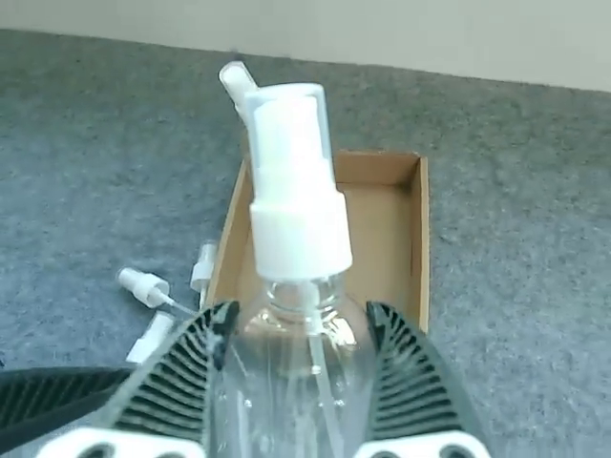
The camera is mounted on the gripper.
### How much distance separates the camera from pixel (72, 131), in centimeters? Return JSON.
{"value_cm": 46.1}

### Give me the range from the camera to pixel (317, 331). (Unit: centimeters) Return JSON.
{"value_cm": 9.9}

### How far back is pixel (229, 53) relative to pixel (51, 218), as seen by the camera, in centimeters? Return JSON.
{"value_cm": 10.6}

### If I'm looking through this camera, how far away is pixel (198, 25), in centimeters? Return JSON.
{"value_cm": 49.2}

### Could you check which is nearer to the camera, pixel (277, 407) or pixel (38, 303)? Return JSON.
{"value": "pixel (277, 407)"}

